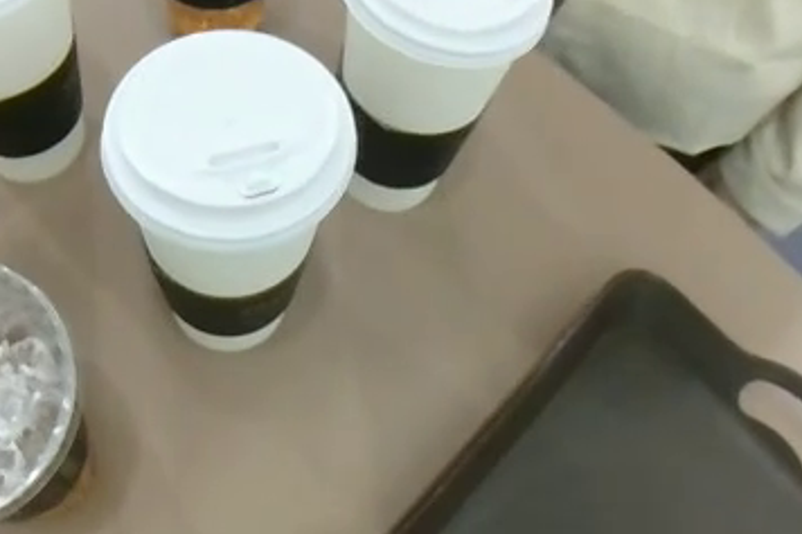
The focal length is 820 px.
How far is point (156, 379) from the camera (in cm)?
40.6
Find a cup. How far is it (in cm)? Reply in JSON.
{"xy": [226, 152], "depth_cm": 26.2}
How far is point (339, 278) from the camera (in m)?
0.43
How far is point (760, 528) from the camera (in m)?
0.41
